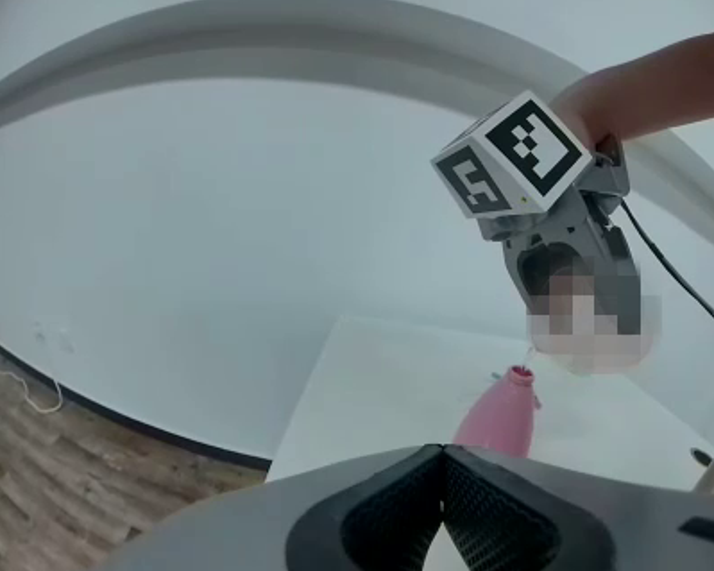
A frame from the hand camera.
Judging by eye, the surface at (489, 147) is 14.0 centimetres from the camera.
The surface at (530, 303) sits 22.9 centimetres from the camera.
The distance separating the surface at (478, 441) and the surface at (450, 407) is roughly 16.9 centimetres.
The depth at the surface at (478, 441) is 22.2 centimetres.
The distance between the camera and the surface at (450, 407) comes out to 38.3 centimetres.
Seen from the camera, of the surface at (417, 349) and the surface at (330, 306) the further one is the surface at (330, 306).
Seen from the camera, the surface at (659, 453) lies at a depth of 22.2 centimetres.
